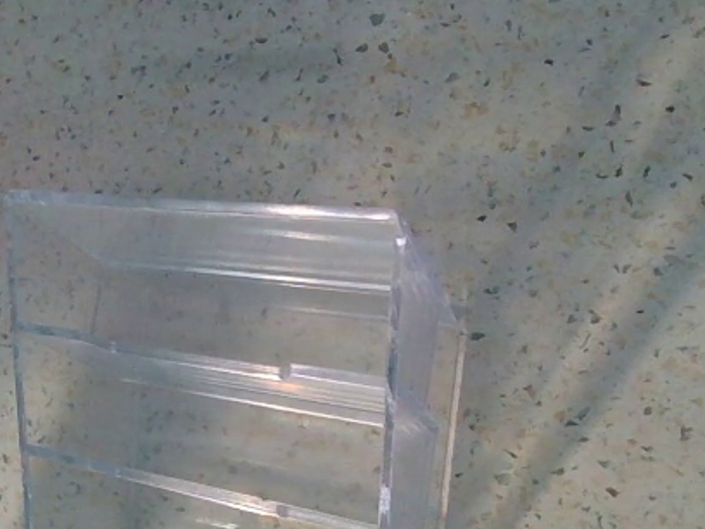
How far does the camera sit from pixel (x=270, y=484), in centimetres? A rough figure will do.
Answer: 20 cm
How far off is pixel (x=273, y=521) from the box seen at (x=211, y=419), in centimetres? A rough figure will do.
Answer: 4 cm
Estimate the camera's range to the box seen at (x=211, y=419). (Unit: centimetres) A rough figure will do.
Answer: 21 cm
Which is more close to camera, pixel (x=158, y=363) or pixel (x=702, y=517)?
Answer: pixel (x=702, y=517)
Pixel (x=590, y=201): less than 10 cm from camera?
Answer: no
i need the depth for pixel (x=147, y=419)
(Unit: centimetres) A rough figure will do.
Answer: 22 cm
